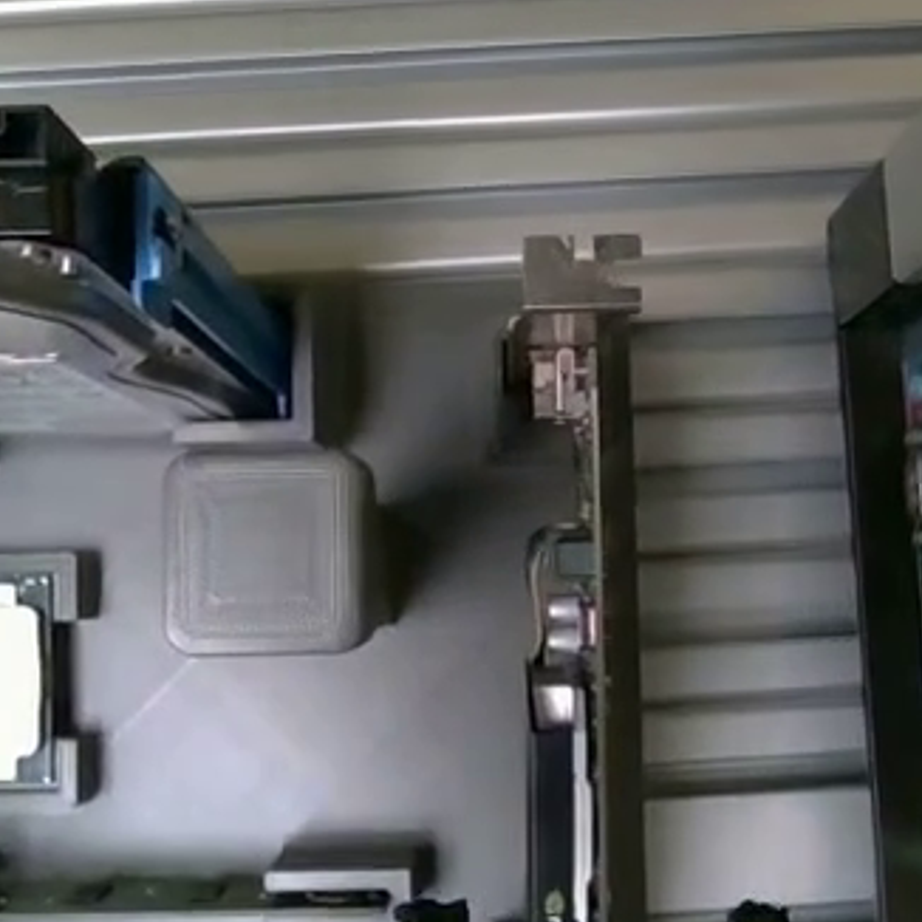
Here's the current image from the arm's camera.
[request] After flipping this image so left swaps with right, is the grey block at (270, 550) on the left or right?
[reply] right
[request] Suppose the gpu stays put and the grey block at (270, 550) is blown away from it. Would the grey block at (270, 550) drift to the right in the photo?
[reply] no
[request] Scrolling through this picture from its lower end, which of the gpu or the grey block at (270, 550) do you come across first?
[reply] the gpu
